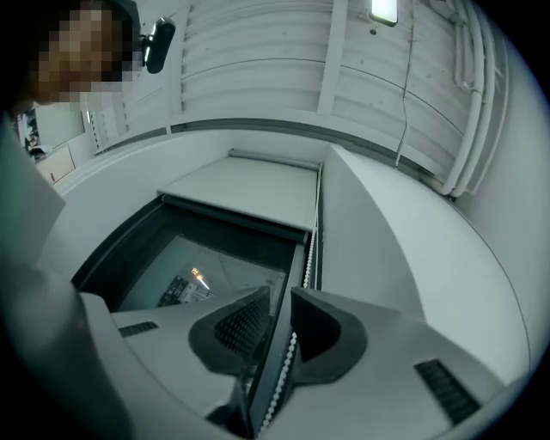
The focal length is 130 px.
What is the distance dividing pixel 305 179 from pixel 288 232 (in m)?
0.420

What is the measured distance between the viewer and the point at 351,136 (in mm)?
855

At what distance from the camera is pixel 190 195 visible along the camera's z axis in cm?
48.6

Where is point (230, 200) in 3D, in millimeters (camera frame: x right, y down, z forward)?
(-177, -67, 488)

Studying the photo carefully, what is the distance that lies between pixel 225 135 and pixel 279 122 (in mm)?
480

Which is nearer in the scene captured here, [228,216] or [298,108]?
[228,216]

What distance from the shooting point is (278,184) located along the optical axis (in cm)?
63.2

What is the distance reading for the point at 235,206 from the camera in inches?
18.14

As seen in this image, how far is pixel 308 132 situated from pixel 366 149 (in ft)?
1.643

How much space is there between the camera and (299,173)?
2.569 ft

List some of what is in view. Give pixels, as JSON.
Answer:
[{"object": "beads", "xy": [311, 249]}]

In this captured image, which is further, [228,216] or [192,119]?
[192,119]

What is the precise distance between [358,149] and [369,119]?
10.30 inches

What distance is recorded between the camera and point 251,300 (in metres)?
0.087

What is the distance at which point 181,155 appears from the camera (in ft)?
1.777

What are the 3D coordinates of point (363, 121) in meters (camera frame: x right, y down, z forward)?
(0.681, -0.748, 0.752)

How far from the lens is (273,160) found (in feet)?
2.850
